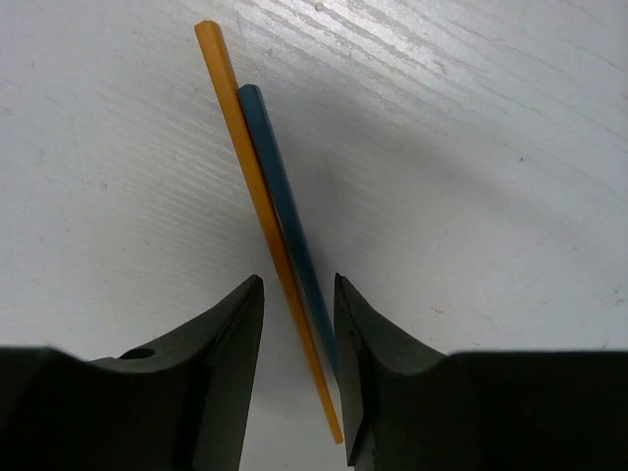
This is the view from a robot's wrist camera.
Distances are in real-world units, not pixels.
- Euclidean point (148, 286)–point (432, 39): 14.2 cm
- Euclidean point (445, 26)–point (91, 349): 19.4 cm
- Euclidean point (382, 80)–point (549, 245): 9.2 cm
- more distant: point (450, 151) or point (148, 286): Point (148, 286)
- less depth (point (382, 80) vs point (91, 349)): Point (382, 80)
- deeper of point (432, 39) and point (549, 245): Point (549, 245)
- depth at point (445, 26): 12.3 cm
